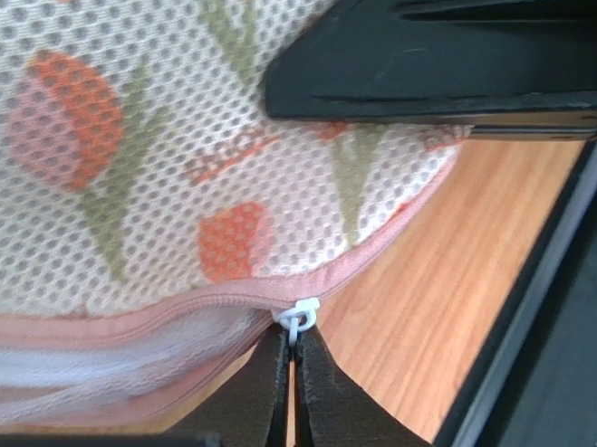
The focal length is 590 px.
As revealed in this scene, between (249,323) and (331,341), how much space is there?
5.0 centimetres

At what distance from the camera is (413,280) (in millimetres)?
204

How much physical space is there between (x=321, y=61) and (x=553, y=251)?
0.504 ft

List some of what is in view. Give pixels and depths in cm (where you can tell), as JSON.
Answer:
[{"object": "bag", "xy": [48, 129]}, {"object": "pink zipper edging", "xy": [48, 327], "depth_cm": 13.1}]

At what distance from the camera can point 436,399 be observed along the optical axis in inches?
8.06

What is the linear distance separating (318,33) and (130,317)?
0.255ft

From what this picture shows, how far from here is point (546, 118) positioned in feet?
0.428

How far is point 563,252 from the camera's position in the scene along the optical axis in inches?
9.63

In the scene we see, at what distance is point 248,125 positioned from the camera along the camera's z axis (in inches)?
5.33

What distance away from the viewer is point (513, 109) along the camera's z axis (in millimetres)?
123

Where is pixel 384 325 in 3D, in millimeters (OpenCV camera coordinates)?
(29, 35, 197)

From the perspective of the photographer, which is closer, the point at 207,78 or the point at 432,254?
the point at 207,78

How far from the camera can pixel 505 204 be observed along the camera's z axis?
226 mm

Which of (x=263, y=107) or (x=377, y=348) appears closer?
(x=263, y=107)

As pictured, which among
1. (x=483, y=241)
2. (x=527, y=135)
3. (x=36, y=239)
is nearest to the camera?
(x=36, y=239)

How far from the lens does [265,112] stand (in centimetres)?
13.4

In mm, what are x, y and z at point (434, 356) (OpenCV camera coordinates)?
(48, 47, 206)
